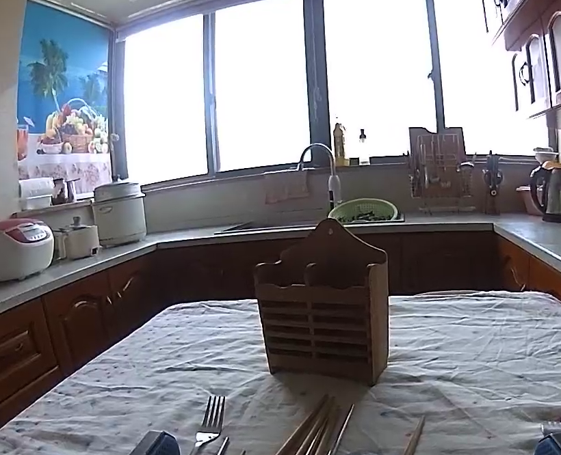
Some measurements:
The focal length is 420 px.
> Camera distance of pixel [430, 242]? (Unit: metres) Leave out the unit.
1.53
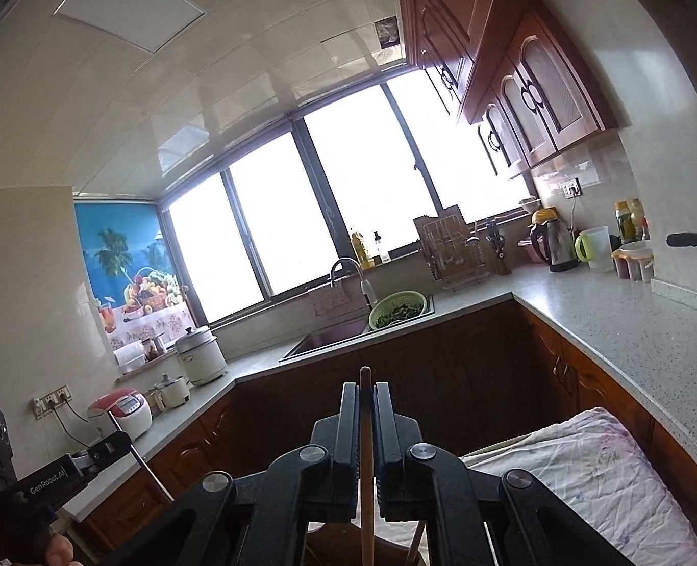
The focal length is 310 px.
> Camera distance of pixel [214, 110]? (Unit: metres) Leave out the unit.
1.58
